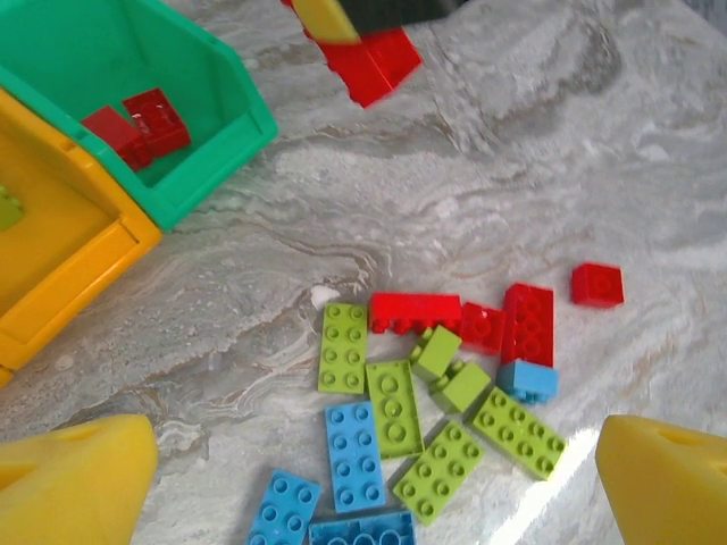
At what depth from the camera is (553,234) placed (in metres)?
0.390

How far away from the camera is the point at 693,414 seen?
1.140 feet

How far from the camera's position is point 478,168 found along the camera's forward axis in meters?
0.404

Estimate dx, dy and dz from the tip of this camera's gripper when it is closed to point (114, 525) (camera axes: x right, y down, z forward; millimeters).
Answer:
(-48, 11, -12)

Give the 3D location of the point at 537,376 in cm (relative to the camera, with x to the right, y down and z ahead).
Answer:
(11.7, 7.1, 30.7)

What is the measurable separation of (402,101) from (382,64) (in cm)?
24.6

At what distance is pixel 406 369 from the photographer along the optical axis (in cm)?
31.8

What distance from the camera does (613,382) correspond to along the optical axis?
13.69 inches

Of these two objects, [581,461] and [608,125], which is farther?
[608,125]

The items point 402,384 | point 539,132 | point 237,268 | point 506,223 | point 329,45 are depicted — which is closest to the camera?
point 329,45

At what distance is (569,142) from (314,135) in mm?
247

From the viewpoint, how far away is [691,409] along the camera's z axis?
0.349m

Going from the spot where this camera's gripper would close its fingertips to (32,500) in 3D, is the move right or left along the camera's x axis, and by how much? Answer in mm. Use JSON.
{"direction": "left", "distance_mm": 49}

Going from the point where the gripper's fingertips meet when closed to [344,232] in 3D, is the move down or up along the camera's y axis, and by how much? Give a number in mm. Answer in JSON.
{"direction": "up", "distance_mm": 68}

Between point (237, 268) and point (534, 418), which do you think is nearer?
point (534, 418)

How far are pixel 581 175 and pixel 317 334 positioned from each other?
0.289 meters

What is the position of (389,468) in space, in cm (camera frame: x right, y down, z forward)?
(1.4, 13.2, 30.1)

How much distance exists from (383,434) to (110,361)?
192mm

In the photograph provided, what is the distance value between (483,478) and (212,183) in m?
0.284

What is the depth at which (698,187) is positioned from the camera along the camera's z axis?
0.434 metres

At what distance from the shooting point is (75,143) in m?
0.268

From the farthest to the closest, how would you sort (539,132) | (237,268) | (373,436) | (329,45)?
(539,132), (237,268), (373,436), (329,45)

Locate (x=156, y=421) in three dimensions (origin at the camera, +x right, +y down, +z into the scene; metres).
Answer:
(-0.140, 0.098, 0.291)

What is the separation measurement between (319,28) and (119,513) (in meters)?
0.166

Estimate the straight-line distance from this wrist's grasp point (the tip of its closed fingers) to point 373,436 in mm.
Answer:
208

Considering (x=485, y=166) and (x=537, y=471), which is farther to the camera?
(x=485, y=166)

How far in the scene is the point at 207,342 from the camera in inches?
12.37
